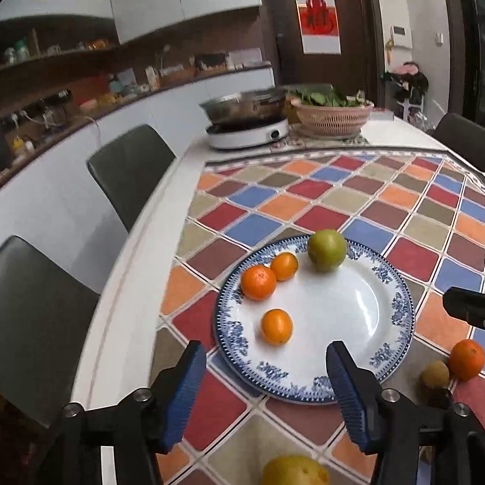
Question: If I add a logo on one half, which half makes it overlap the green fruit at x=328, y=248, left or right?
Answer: right

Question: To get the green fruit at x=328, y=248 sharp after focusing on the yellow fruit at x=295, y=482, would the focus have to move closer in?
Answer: no

